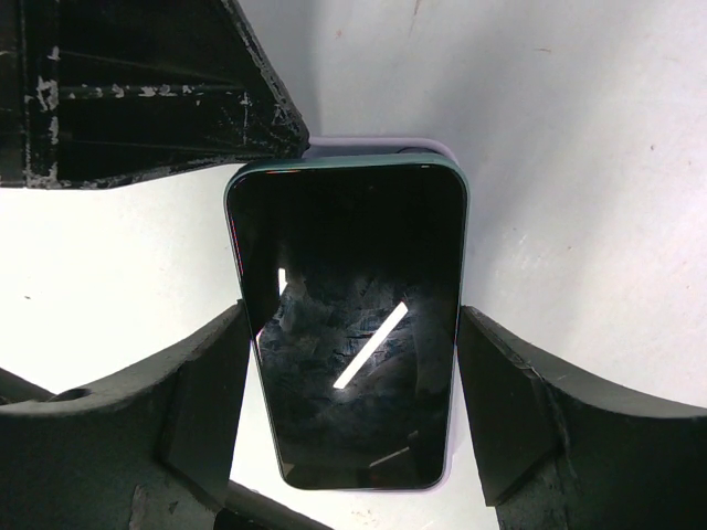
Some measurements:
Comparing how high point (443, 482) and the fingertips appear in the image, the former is lower.
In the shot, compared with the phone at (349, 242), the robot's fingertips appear lower.
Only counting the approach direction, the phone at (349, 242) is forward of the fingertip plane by 0.011 m.
